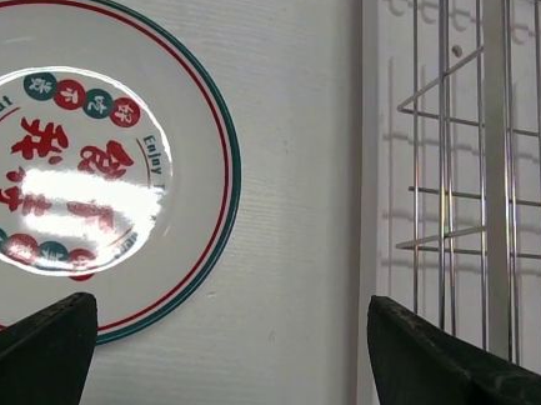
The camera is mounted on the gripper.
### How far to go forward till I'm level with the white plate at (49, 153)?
Close to 13.8 centimetres.

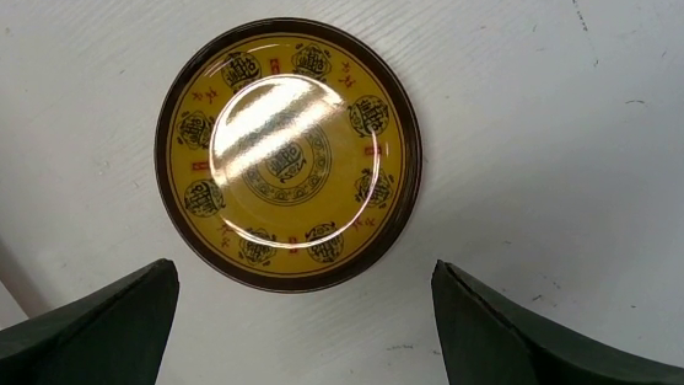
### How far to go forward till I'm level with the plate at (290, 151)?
Close to 12.4 centimetres.

